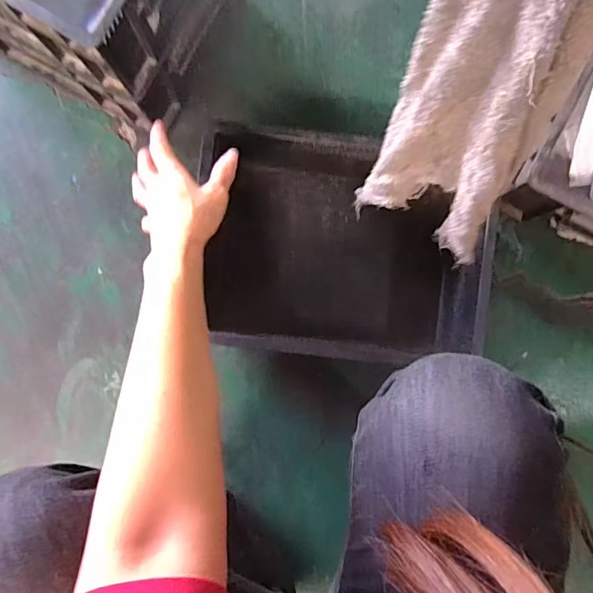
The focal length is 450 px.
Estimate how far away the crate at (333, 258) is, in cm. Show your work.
Endpoints: (206, 248), (494, 247)
Physical size ≈ 36.5 cm
Size in the image = sqrt((494 - 206)^2 + (248 - 247)^2) = 288 px
Distance from the camera = focal length * physical size / size in the image = 450 * 36.5 / 288 = 57.0 cm
